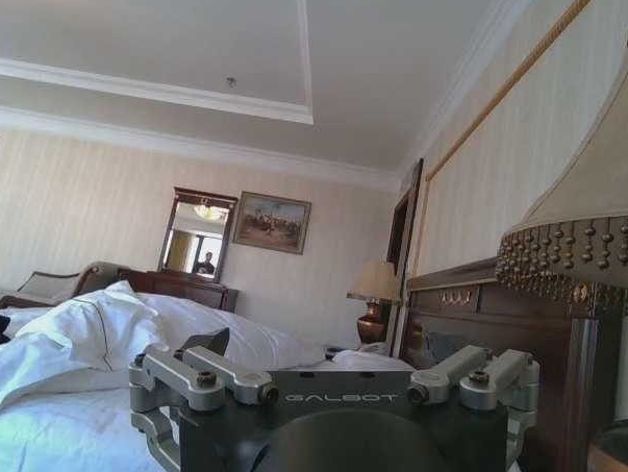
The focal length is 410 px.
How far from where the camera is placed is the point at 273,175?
4654 millimetres

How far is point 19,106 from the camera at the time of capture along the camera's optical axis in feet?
15.35

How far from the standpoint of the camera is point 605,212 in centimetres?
31.1

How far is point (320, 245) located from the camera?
178.02 inches

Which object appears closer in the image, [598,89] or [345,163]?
[598,89]

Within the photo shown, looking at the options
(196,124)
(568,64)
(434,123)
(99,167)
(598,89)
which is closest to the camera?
(598,89)

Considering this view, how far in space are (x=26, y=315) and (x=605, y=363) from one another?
6.991 feet

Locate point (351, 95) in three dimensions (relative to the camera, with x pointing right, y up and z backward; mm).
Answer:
(283, 1068, -3112)

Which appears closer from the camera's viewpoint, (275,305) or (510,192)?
(510,192)

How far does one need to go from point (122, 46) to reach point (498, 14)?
273.3cm

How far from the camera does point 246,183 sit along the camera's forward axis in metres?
4.65

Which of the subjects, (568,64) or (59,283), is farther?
(59,283)

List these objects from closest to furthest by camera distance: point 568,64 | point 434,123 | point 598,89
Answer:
point 598,89, point 568,64, point 434,123

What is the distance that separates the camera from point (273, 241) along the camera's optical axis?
178.40 inches

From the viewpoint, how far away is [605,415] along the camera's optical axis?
0.79m

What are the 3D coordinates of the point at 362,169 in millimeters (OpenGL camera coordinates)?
(551, 754, -4640)

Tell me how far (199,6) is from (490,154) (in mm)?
2013

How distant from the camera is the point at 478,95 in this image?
2.16 m

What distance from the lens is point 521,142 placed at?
1.49 m

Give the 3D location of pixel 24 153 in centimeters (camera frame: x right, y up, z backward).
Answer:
(-343.2, 97.7, -475.5)

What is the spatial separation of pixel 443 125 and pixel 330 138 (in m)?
1.31

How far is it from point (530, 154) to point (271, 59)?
220.4 cm

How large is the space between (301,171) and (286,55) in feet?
5.91
